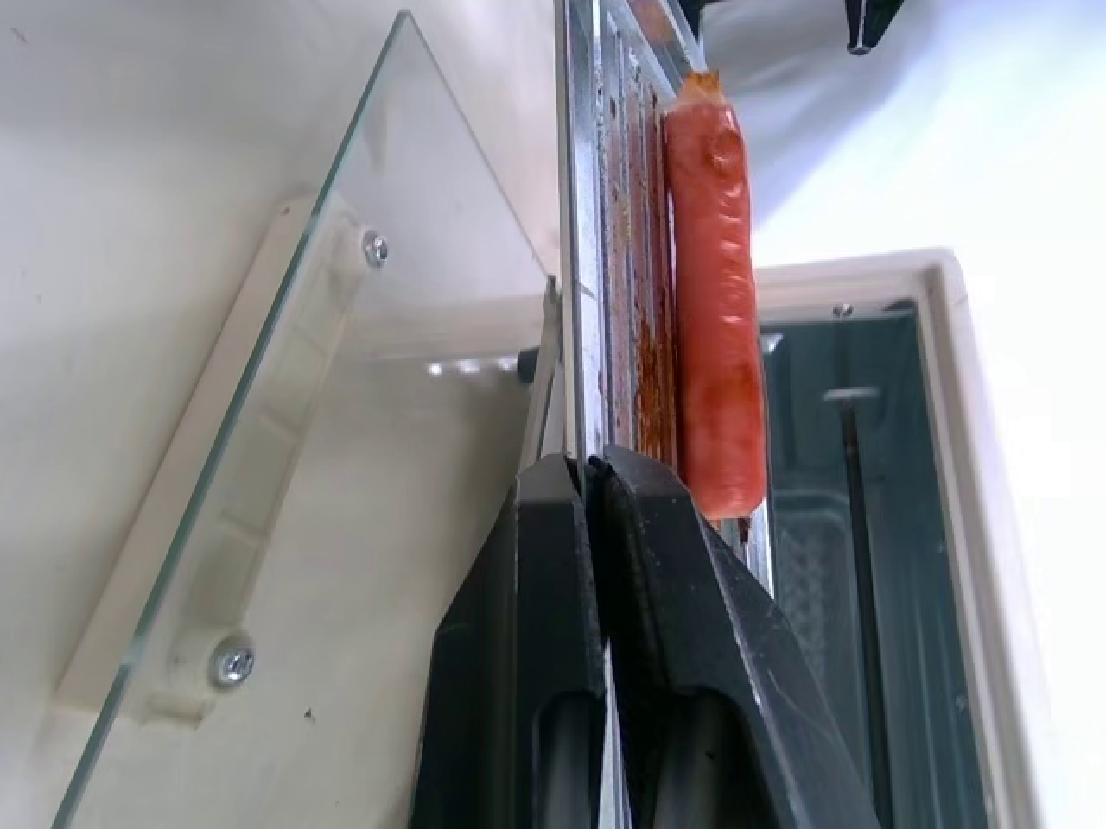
How wide do my fingers need to spread to hold the sausage at column 723, row 441? Give it in cm. Just the number.
Answer:
1.6
The sausage at column 723, row 441 — depth? Give it in cm. Just the number.
Answer:
13.8
